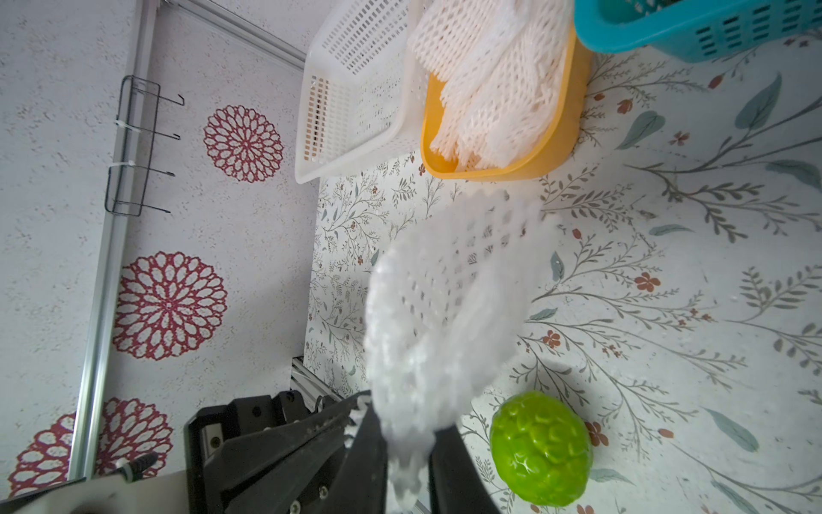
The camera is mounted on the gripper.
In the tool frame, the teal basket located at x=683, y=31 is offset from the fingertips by 137 millimeters right, 116 millimeters up and 113 millimeters forward.
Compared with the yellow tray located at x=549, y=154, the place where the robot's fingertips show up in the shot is lower.
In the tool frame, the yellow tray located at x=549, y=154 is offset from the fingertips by 120 millimeters right, 47 millimeters up and 195 millimeters forward.
